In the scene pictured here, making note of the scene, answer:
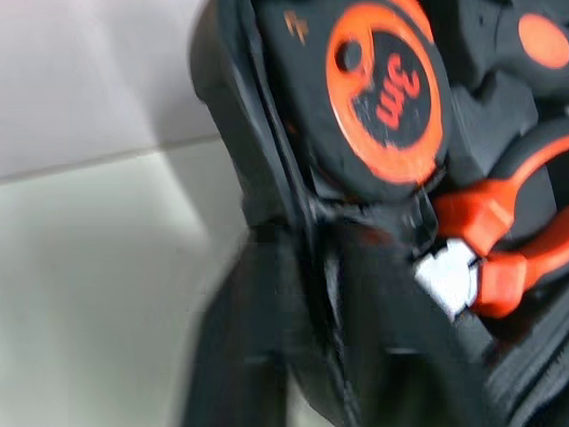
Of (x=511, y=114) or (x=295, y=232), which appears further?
(x=511, y=114)

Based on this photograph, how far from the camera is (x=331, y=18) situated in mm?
92

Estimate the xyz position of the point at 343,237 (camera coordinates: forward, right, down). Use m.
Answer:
(0.085, 0.011, 0.005)

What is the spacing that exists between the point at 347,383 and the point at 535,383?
7.3cm

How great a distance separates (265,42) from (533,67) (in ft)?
0.33

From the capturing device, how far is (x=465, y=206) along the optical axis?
0.392 feet

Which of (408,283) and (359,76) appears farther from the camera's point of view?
(359,76)

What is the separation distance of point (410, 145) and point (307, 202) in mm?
33

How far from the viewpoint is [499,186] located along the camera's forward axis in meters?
0.12

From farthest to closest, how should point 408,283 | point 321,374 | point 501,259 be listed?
point 501,259
point 321,374
point 408,283

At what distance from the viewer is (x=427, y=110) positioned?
0.11 m

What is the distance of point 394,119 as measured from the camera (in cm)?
10.2

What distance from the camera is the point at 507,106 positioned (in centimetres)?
13.4

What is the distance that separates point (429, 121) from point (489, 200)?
30 millimetres

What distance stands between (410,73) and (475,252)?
0.168 ft

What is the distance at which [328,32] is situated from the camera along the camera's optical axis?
3.57 inches

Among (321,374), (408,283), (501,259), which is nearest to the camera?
(408,283)

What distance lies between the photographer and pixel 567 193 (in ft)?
0.50

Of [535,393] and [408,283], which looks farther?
[535,393]

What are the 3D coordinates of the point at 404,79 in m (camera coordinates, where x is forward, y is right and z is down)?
(0.104, 0.029, -0.033)

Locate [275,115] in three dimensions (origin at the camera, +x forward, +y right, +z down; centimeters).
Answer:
(8.5, -0.2, -1.9)

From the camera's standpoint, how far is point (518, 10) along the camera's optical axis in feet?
0.45
